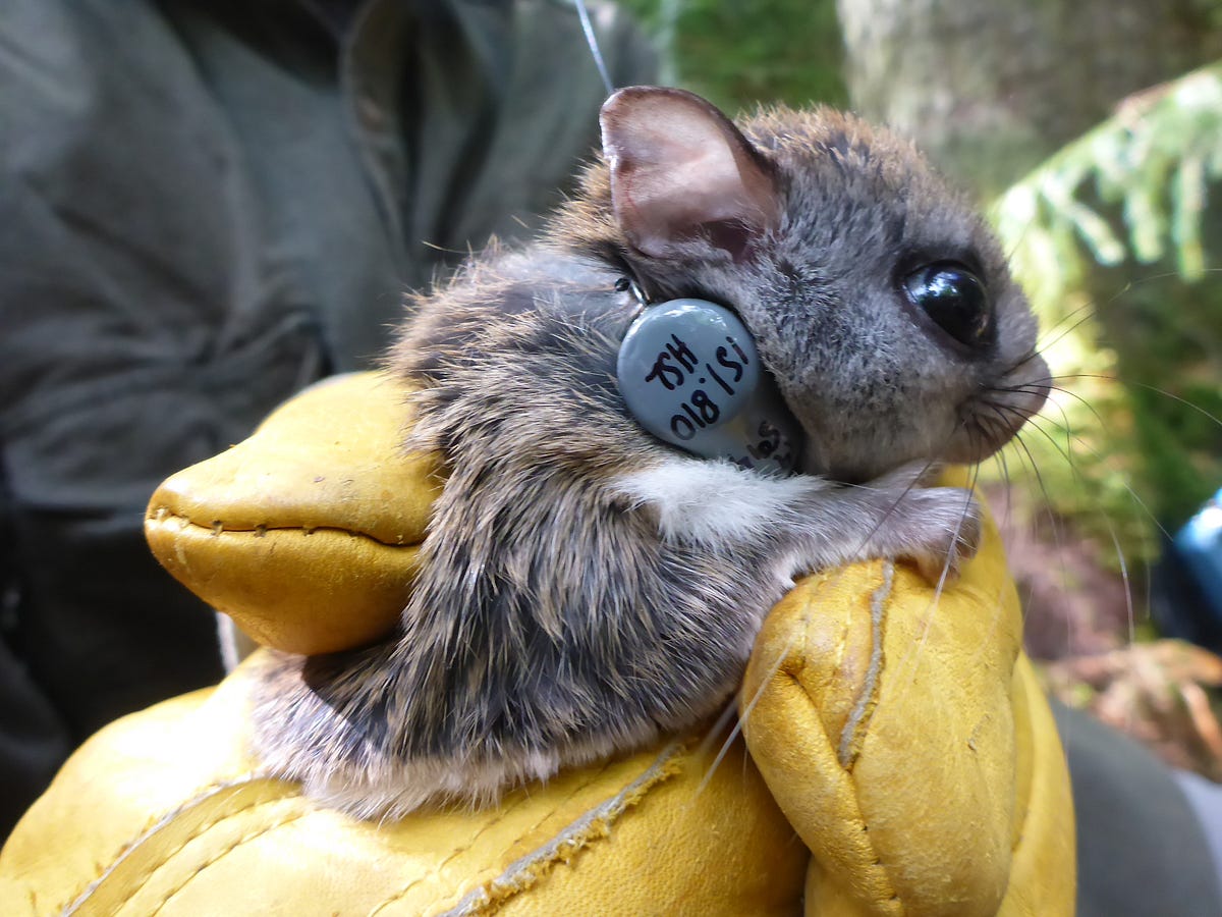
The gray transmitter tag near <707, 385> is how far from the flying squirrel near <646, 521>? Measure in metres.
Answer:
0.015
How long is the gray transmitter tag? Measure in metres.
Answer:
0.022
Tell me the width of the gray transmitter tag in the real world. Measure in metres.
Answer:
0.014
